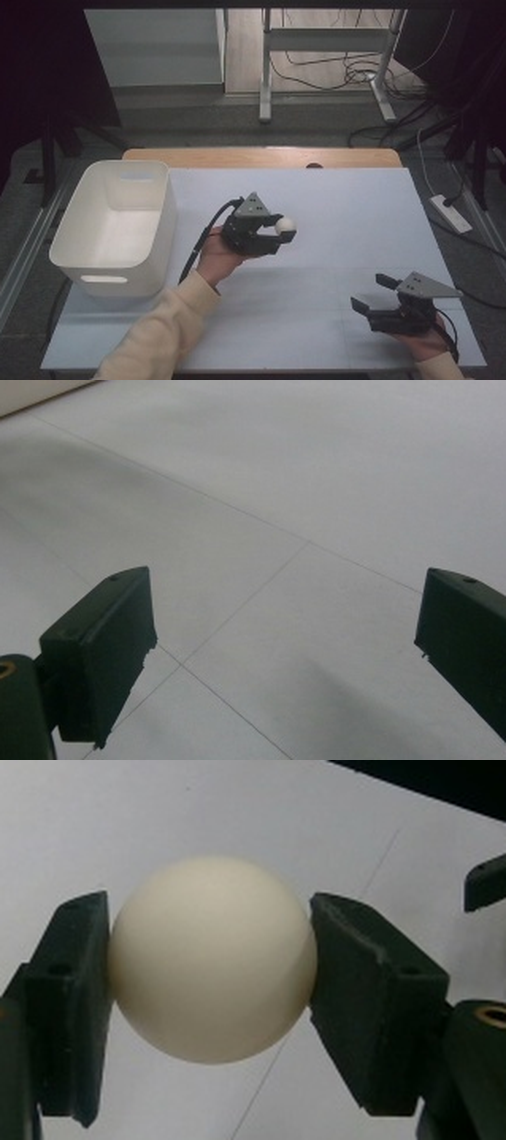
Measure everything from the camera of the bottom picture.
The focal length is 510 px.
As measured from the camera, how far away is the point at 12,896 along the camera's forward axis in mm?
275

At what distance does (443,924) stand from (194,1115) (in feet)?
0.677

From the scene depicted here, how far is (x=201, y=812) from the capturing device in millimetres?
369

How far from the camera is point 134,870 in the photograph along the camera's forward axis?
1.022 ft

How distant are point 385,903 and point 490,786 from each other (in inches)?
24.69

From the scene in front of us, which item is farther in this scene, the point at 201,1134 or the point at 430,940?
the point at 430,940

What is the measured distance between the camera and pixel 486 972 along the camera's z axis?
0.313 meters

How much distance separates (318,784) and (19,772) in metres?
0.231

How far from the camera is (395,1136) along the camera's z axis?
22.9cm

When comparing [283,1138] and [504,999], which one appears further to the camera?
[504,999]

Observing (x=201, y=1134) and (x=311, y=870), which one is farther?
(x=311, y=870)

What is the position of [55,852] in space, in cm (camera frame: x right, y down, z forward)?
(-12.5, -6.2, 30.8)

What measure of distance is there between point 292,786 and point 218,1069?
26.2cm

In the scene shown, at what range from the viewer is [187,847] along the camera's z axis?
33.8 centimetres

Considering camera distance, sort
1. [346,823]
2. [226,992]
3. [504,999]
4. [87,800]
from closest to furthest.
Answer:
[226,992] → [504,999] → [87,800] → [346,823]

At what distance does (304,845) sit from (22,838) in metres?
0.190

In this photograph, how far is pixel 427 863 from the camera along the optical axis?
0.377 m

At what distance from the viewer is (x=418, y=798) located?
17.13 inches

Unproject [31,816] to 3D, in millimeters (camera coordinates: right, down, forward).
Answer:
(-149, -90, 327)

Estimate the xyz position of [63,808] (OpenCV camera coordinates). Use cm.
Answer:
(-13.1, -9.9, 34.2)

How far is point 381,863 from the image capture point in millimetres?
367

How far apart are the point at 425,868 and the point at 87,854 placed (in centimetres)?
22.9

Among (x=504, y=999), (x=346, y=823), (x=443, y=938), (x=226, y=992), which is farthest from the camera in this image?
(x=346, y=823)
